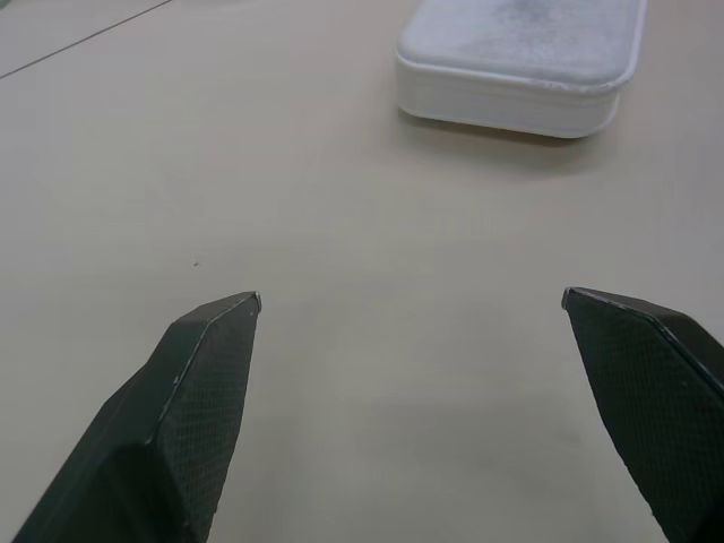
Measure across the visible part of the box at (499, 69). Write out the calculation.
True span ≈ 7.8 cm
Endpoints: (396, 69), (635, 69)
Apparent span = 635 - 396 = 239 px
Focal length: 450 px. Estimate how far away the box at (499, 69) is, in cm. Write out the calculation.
Distance = focal length * true span / apparent span = 450 * 7.8 / 239 = 14.7 cm
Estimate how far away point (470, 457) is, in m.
0.098
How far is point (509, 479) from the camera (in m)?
0.091
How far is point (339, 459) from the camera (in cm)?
10.1
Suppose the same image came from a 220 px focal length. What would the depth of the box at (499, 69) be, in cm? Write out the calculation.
Distance = focal length * true span / apparent span = 220 * 7.8 / 239 = 7.2 cm
